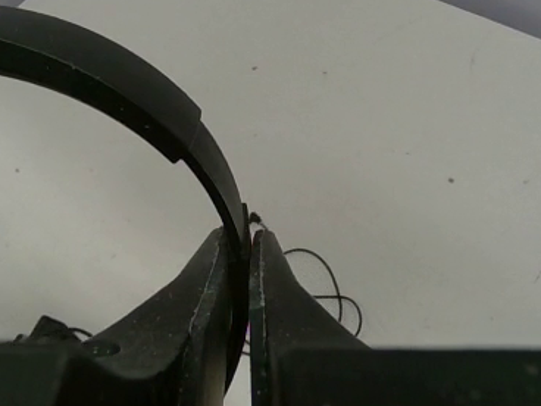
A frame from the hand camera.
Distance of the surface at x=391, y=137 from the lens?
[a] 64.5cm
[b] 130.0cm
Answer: [a] 64.5cm
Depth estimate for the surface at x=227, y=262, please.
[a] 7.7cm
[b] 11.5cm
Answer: [b] 11.5cm
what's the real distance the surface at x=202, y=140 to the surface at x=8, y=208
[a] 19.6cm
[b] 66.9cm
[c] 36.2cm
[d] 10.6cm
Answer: [b] 66.9cm
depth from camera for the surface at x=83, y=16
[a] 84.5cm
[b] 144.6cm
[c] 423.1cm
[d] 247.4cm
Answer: [a] 84.5cm
